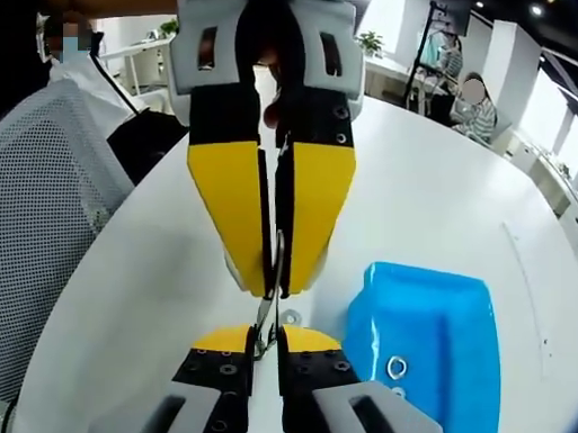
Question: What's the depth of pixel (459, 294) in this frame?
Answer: Depth: 15.5 cm.

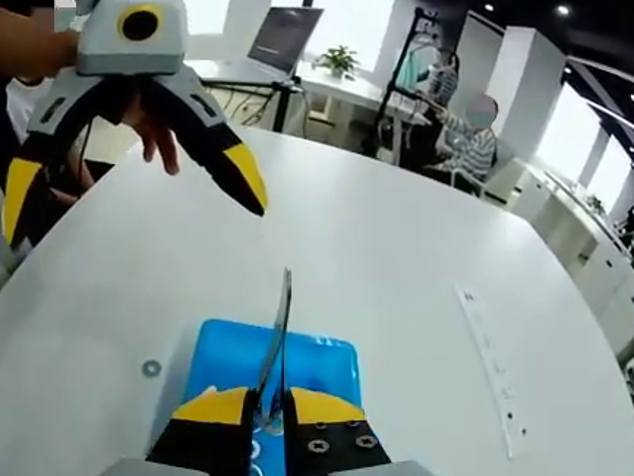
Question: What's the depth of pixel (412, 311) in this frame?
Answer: Depth: 37.7 cm.

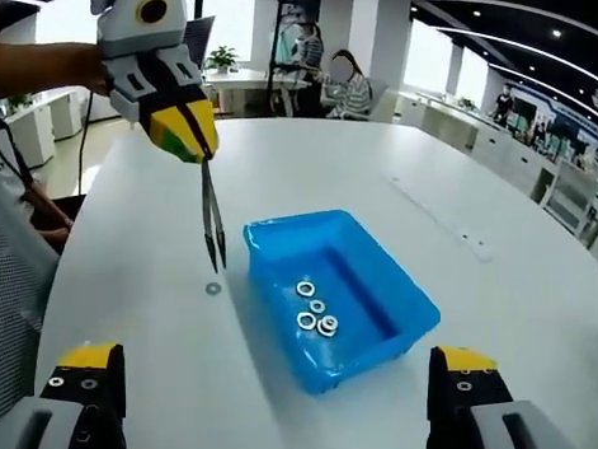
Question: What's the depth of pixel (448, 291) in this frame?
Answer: Depth: 28.9 cm.

